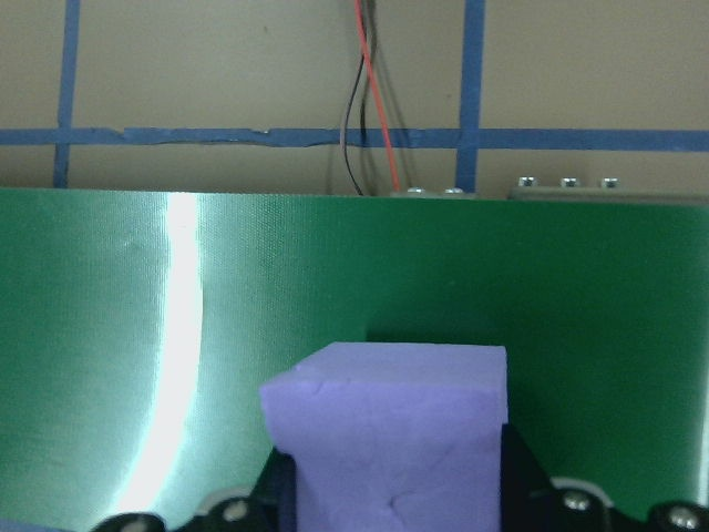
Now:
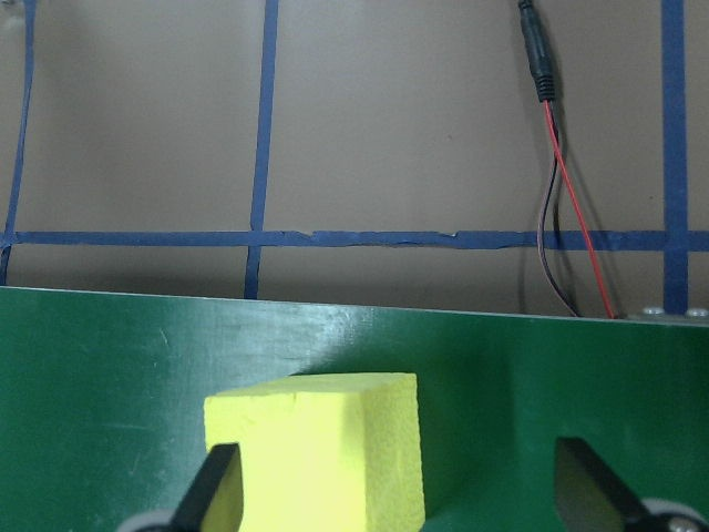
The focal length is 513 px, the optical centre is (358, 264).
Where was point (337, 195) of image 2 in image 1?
[150, 89]
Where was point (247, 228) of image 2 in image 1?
[55, 126]
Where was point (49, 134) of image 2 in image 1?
out of view
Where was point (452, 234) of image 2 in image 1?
[264, 131]
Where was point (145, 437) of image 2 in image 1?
out of view
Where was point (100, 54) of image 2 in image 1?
out of view
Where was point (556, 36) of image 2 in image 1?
out of view
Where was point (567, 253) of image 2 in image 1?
[371, 150]
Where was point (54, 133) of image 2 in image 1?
out of view
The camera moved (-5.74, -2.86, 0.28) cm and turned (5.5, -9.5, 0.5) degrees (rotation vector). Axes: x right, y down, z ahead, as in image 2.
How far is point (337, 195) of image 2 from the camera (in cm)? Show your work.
Same point in image 1: (150, 89)
Lens distortion: small
With the camera's turn undone = (150, 89) rotated by (-5.5, 9.5, -0.5) degrees = (247, 151)
Shift in x = 247 - 337 = -90 px
Pixels from centre = 247 - 358 = -111 px
Depth = (focal length × move right - pixels from centre × move ahead) / shift = (513 × (-5.74) - (-111) × 0.28) / (-90) = (-2944.62 - (-31.08)) / (-90) = -2913.54 / (-90) = 32.4 cm
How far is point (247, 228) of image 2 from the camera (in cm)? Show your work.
Same point in image 1: (55, 126)
Lens distortion: small
With the camera's turn undone = (55, 126) rotated by (-5.5, 9.5, -0.5) degrees = (164, 188)
Shift in x = 164 - 247 = -83 px
Pixels from centre = 164 - 358 = -194 px
Depth = (focal length × move right - pixels from centre × move ahead) / shift = (513 × (-5.74) - (-194) × 0.28) / (-83) = (-2944.62 - (-54.32)) / (-83) = -2890.3 / (-83) = 34.8 cm
